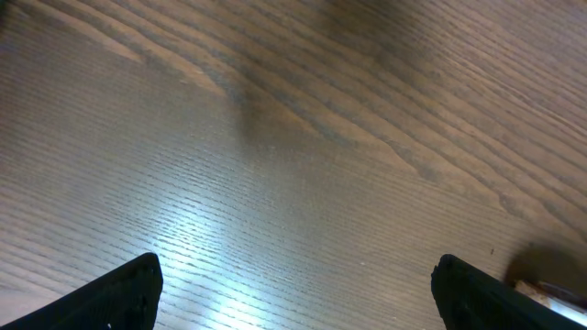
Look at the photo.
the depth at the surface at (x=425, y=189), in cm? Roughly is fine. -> 24 cm
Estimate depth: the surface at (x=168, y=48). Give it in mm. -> 208 mm
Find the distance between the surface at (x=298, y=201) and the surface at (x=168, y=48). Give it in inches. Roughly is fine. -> 6 in
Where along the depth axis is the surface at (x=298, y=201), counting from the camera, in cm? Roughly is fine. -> 23 cm
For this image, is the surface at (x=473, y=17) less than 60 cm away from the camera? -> yes
